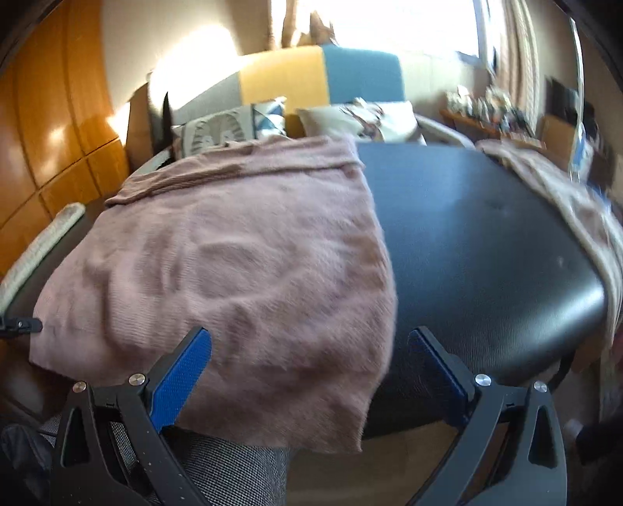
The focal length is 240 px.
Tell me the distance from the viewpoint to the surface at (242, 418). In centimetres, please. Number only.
11.8

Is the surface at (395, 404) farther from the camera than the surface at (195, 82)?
No

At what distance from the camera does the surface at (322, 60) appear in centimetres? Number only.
79.3

